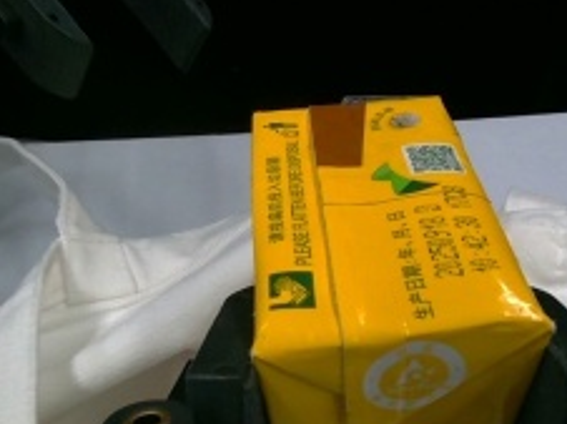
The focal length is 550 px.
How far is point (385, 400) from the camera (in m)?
0.07
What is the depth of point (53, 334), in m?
0.17
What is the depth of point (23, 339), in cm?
15.2
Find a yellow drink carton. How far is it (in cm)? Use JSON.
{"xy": [405, 324], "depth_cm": 6.8}
